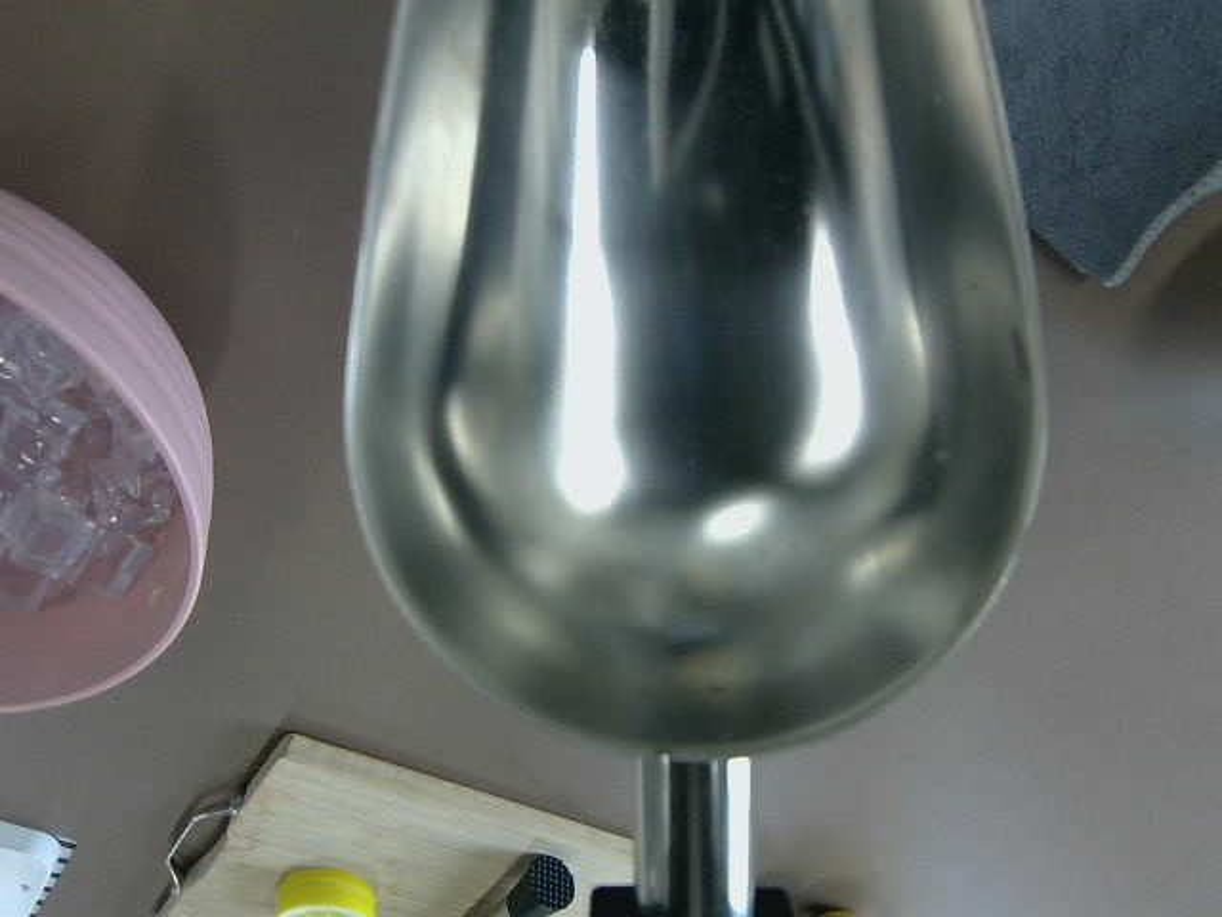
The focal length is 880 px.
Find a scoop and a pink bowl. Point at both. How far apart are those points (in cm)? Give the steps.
Scoop: pixel (697, 390), depth ≈ 14.2 cm
Pink bowl: pixel (69, 650), depth ≈ 32.5 cm
Offset across the image ≈ 23.0 cm
Depth offset = 32.5 − 14.2 = 18.3 cm
Distance = √(offset across the image² + depth offset²) = √(23.0² + 18.3²) = 29.4 cm
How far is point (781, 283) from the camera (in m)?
0.144
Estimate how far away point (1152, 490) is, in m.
0.409
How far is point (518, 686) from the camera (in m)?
0.133
